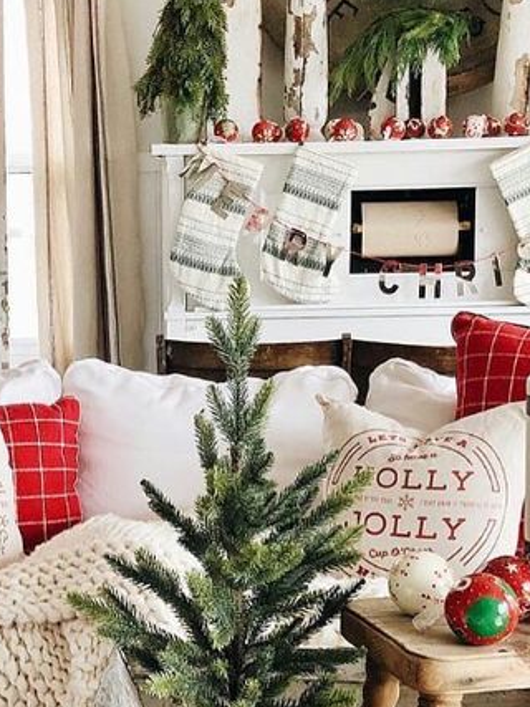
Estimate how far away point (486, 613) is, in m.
1.153
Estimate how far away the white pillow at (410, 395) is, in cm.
247.7
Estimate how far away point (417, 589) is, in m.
1.286
